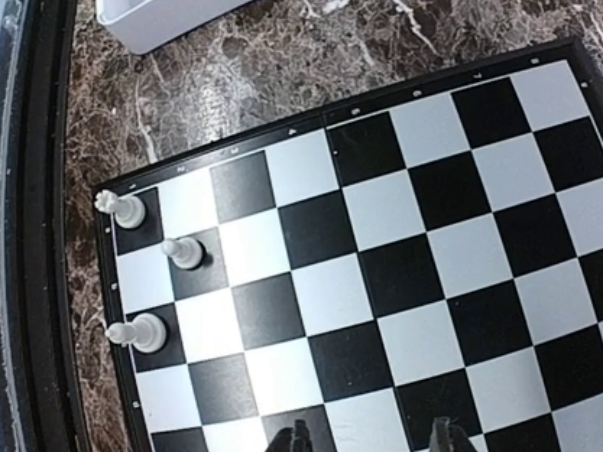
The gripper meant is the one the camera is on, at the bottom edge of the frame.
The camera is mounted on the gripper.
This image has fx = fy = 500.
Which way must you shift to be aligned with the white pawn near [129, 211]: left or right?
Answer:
Left
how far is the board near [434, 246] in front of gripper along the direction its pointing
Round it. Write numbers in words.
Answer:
Thirteen centimetres
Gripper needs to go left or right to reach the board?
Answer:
Right
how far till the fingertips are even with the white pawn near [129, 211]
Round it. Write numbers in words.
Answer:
Fifteen centimetres
